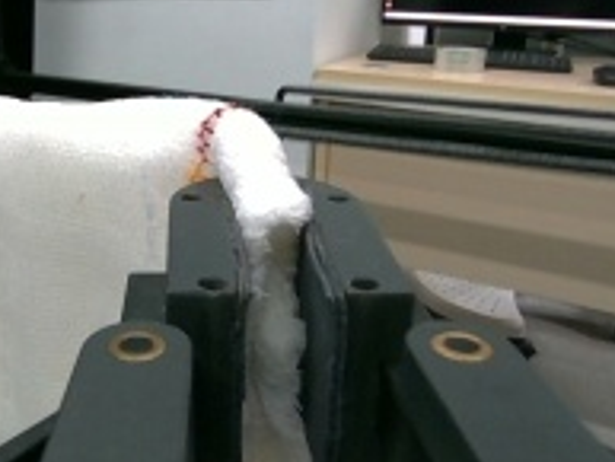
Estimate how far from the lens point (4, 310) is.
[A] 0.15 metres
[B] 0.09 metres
A
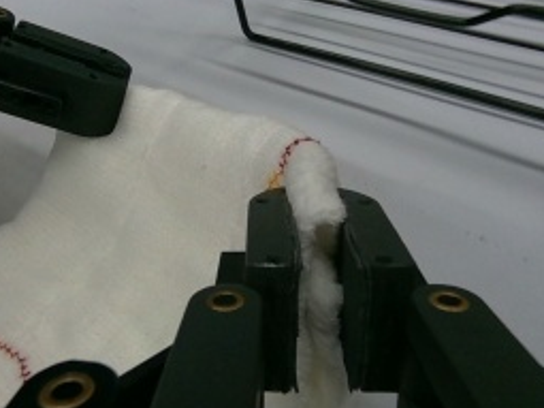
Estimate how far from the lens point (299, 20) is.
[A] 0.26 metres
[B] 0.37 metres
A
